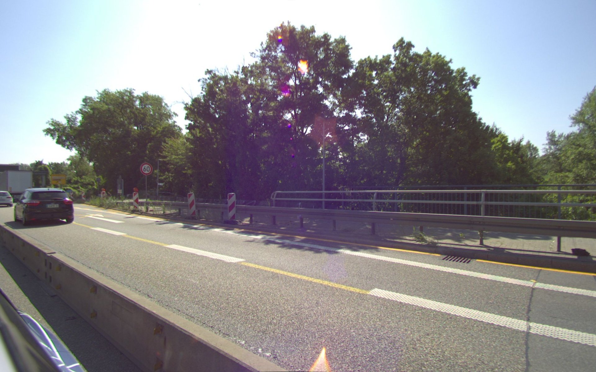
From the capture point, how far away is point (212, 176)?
22176mm

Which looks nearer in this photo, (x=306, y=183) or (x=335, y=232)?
(x=335, y=232)

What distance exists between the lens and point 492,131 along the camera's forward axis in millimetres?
12330

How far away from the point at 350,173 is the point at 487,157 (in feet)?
18.6

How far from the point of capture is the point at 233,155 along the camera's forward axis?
20.1 meters

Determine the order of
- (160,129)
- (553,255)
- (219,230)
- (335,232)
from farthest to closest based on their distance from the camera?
(160,129), (219,230), (335,232), (553,255)

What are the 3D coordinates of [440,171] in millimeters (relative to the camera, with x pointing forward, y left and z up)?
(12077, -5747, 511)

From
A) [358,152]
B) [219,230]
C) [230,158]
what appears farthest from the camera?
[230,158]

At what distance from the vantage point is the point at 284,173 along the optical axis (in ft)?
58.7

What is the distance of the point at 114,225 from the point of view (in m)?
14.2

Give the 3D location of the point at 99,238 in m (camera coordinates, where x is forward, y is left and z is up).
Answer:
(10.03, 6.27, -1.68)

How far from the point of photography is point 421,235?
768 centimetres

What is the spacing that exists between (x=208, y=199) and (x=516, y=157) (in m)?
19.7

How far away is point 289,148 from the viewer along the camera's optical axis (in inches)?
659

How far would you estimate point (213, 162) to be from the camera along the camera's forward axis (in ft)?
72.0

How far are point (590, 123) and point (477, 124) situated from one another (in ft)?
150

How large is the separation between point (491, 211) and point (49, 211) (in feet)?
56.0

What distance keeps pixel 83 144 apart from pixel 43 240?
49.8 meters

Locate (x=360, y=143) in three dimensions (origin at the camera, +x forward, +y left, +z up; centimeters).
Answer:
(1558, -336, 206)

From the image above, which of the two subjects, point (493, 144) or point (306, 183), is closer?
point (493, 144)

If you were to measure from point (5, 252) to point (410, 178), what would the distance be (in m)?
12.9

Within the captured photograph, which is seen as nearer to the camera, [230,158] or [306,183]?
[306,183]

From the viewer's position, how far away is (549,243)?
677cm
